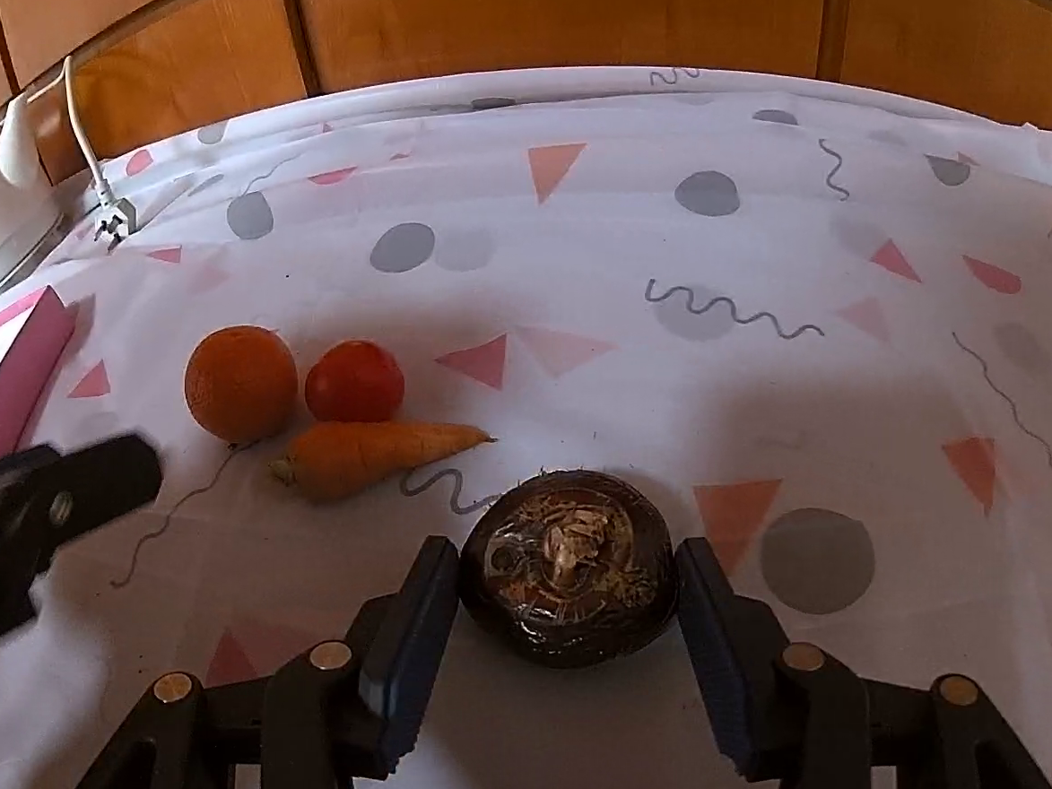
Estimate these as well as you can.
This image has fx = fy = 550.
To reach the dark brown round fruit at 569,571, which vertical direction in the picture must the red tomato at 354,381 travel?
down

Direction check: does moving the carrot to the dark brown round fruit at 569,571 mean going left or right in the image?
right

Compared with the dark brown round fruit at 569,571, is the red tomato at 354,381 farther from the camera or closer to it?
farther

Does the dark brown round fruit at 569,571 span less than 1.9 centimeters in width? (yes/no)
no

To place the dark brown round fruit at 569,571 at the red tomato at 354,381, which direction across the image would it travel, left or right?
left

